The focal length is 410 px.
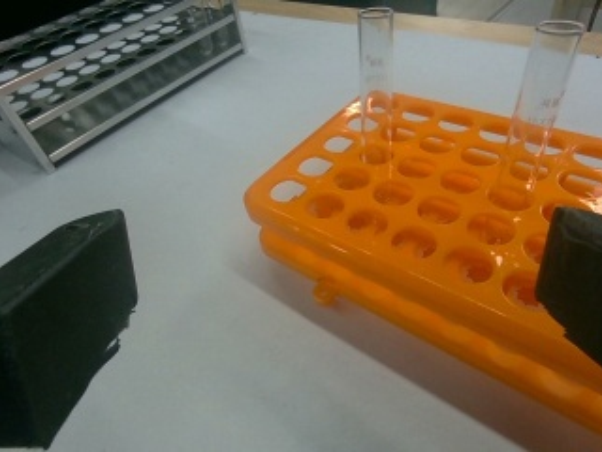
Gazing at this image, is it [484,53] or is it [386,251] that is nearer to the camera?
[386,251]

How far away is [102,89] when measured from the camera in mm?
343

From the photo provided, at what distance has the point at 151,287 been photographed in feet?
0.763

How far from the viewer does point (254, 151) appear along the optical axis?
1.032ft

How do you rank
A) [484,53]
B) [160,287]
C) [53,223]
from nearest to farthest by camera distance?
[160,287] → [53,223] → [484,53]

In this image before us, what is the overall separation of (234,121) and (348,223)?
20.9cm

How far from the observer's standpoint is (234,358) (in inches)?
7.64

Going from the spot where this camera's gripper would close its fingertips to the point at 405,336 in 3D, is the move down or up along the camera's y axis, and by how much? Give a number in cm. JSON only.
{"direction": "down", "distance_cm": 4.5}

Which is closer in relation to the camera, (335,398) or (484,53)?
(335,398)

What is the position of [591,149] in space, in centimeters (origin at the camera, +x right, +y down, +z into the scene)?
(13.9, -3.6, 19.2)

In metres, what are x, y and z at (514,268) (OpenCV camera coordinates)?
(0.078, 0.016, 0.148)

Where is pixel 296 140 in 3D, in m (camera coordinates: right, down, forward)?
(-0.004, -0.066, 0.317)

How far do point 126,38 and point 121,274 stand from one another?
1.203 ft

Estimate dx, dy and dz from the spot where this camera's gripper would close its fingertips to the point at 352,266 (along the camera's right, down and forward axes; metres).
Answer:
(0.011, 0.010, 0.059)

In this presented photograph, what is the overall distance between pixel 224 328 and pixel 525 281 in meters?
0.138

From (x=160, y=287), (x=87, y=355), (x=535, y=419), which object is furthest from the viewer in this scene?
(x=160, y=287)

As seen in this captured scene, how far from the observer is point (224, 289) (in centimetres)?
22.4

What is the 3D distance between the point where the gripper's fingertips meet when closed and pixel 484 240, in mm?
81

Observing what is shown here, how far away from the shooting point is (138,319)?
21.8 centimetres

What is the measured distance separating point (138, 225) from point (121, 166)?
7.9 cm

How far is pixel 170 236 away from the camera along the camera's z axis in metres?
0.261

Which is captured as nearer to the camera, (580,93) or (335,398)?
(335,398)

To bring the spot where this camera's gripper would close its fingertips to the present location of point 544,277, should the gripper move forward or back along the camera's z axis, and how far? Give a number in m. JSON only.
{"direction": "back", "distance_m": 0.031}

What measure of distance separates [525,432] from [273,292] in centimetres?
12.7

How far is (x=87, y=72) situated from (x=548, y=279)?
37.3cm

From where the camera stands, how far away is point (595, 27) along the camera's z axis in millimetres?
1271

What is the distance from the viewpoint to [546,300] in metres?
0.082
